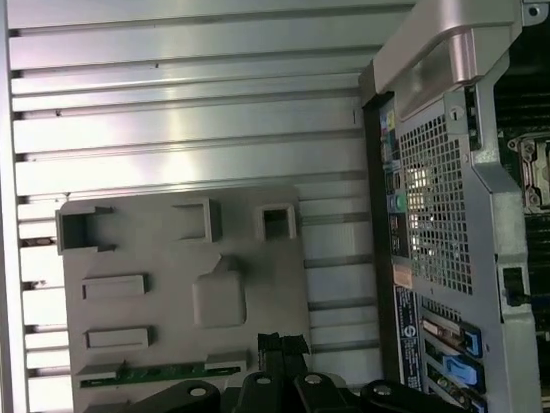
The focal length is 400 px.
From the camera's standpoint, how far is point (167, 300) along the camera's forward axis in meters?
0.35

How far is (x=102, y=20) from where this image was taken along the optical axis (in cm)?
36.1

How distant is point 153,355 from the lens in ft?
1.15

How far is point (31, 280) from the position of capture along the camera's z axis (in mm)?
353

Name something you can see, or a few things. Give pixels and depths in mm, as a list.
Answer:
- computer case (438, 206): 267 mm
- stubby post (218, 294): 221 mm
- slatted aluminium table (188, 86): 367 mm
- grey fixture plate (138, 246): 353 mm

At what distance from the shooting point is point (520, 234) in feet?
0.68

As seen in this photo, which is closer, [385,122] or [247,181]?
[385,122]

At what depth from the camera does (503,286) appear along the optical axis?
20.9 centimetres

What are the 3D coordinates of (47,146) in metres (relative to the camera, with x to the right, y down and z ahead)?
(-0.212, -0.056, 0.356)

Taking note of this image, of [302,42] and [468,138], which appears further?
[302,42]

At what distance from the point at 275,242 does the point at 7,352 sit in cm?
26.7

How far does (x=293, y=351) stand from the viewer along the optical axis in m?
0.15

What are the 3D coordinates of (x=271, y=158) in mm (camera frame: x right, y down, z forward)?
(-4, -45, 370)

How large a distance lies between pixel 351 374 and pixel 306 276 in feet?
0.33

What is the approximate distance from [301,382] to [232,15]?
0.35m

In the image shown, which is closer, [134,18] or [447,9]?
[447,9]

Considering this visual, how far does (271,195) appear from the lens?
0.36m

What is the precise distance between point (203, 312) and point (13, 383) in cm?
25.8
